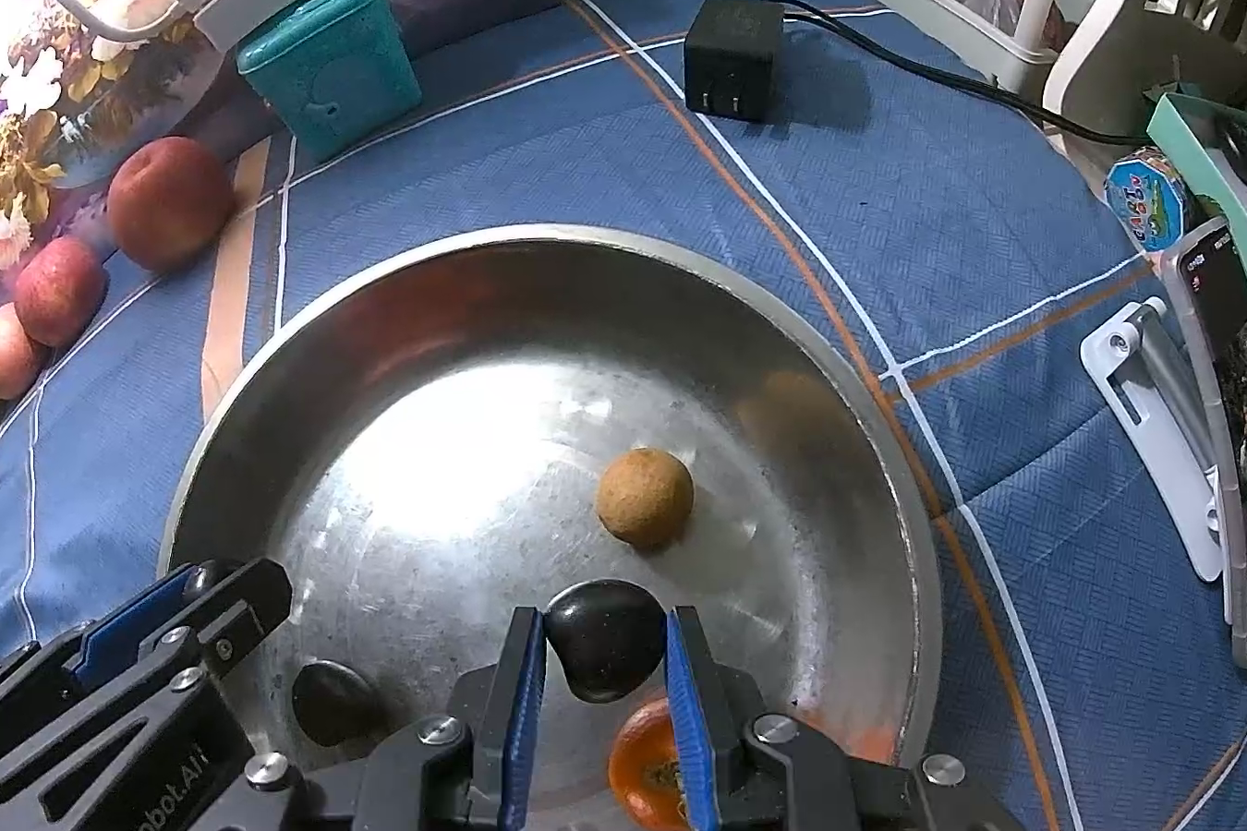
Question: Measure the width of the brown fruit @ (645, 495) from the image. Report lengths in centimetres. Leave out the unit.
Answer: 2.6

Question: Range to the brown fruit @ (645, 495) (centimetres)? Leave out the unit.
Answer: 14.1

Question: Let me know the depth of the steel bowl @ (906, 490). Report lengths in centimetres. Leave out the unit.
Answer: 12.1

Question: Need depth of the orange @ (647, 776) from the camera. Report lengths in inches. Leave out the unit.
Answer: 4.5

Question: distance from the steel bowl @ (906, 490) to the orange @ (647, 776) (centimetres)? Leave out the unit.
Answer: 8.9

